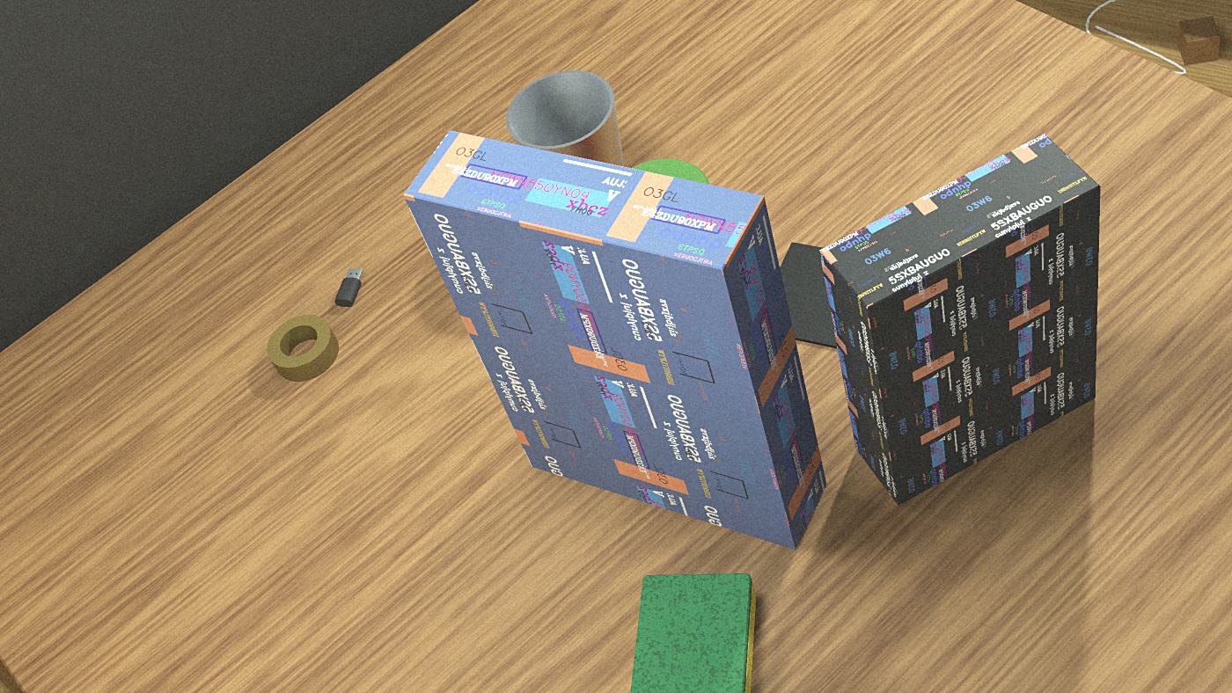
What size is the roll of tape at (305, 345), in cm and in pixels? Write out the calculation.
True size: about 5.3 cm
Endpoints: (274, 365), (331, 330)
Size in the image = sqrt((331 - 274)^2 + (365 - 330)^2) = 67 px
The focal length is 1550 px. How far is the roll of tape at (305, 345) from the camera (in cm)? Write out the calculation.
Distance = focal length * true size / size in the image = 1550 * 5.3 / 67 = 122.6 cm
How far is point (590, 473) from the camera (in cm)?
110.5
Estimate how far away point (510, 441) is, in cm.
116.2
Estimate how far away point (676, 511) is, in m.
1.088
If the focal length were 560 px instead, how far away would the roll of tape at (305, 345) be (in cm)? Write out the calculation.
Distance = focal length * true size / size in the image = 560 * 5.3 / 67 = 44.3 cm
